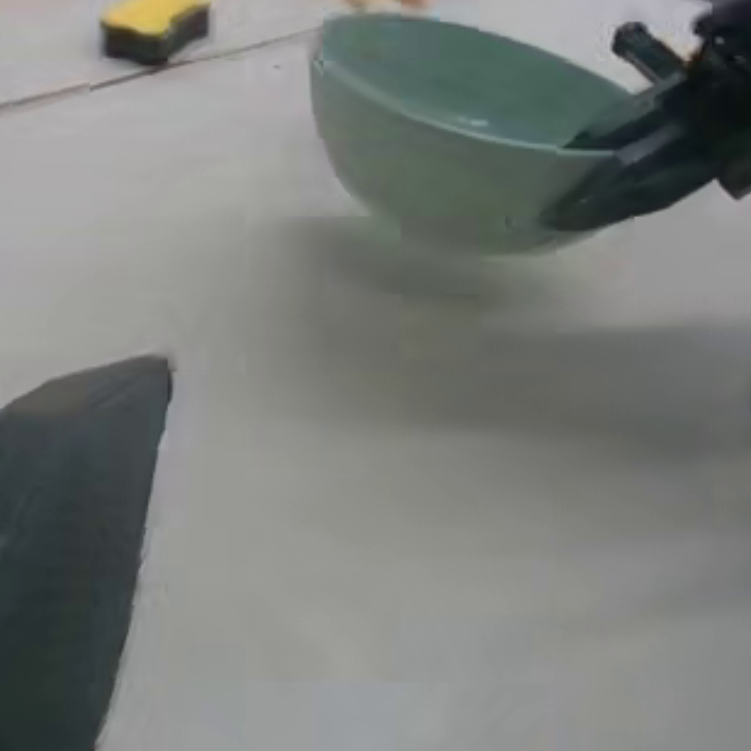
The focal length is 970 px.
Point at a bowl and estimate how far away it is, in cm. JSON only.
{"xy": [480, 156], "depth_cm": 30.4}
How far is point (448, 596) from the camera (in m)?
0.254
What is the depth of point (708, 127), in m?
0.307
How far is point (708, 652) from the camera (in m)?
0.256
